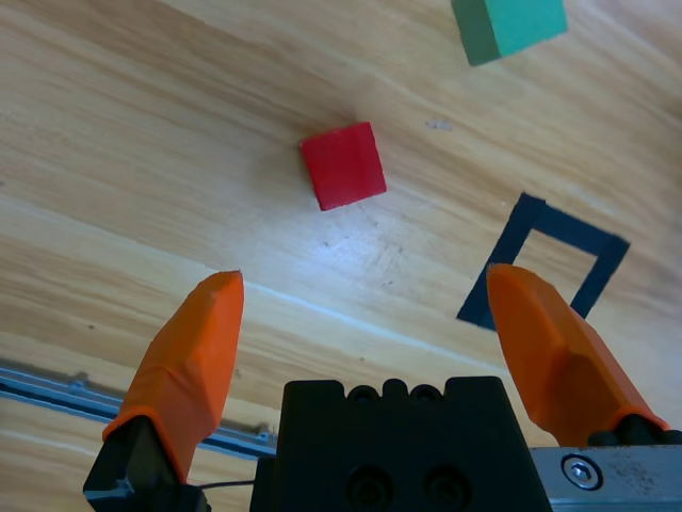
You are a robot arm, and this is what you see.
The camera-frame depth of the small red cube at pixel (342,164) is 23.1 centimeters.
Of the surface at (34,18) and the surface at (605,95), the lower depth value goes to the surface at (34,18).
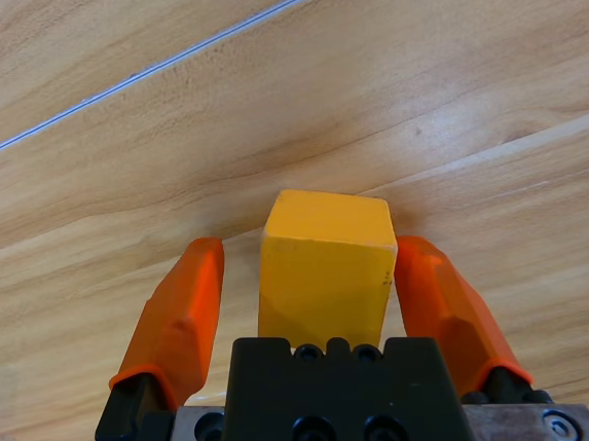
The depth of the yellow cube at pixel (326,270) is 11.3 centimeters.
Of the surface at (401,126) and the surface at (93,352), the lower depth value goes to the surface at (401,126).
